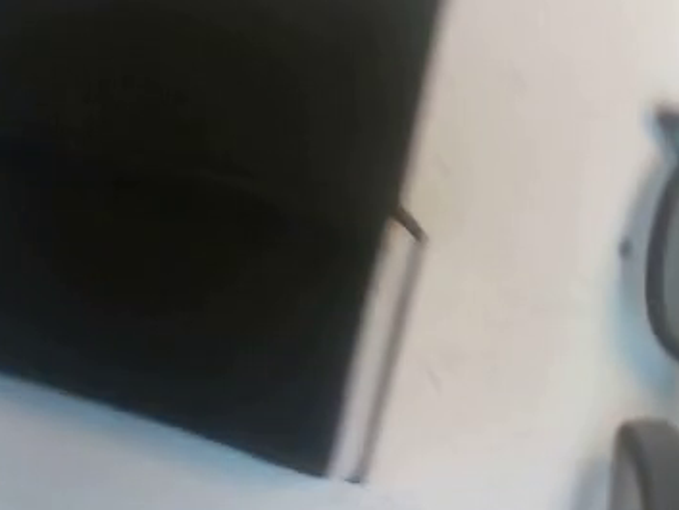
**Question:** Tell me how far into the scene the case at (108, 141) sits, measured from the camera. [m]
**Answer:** 0.294 metres or so.

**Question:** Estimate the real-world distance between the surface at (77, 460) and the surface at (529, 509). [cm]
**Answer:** Estimated: 12.7 centimetres.

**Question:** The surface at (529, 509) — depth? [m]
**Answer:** Looks like 0.296 metres.

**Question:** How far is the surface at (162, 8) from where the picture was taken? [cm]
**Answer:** Looks like 29.2 centimetres.

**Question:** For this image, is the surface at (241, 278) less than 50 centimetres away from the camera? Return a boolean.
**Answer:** true

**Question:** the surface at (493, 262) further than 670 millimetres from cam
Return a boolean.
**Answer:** false

